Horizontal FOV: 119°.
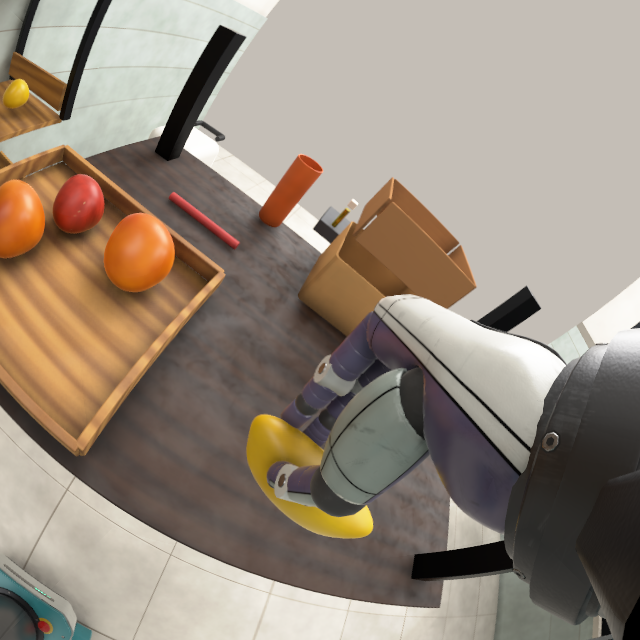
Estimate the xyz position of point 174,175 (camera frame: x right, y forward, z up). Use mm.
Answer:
(-296, 529, 294)

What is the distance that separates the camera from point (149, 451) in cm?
26.5

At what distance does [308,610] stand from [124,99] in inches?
103.87

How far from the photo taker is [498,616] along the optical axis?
1.211m

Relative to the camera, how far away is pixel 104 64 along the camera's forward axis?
0.834 metres

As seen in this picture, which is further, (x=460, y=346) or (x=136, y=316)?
(x=136, y=316)

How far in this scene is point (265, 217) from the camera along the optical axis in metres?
0.614

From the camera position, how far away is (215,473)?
29.6 cm

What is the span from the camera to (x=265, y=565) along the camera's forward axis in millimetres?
260

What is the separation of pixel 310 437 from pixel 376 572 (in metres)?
0.337

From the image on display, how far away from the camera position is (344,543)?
1.081 feet

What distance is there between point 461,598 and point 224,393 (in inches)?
83.32

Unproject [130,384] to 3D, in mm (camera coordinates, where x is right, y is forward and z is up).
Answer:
(-174, 241, -59)

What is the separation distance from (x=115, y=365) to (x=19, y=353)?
109mm

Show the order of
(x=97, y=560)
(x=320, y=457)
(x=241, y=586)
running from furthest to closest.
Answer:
(x=241, y=586), (x=97, y=560), (x=320, y=457)

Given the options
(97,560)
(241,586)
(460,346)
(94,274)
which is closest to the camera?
(460,346)

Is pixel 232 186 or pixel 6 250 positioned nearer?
pixel 6 250

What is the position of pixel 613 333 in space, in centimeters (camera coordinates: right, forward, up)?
(271.6, 191.8, -12.5)

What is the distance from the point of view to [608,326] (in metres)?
2.004

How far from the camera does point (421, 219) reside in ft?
1.901

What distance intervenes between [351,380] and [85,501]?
3.496 ft

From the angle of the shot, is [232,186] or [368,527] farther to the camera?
[232,186]

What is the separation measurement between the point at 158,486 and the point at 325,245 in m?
2.365
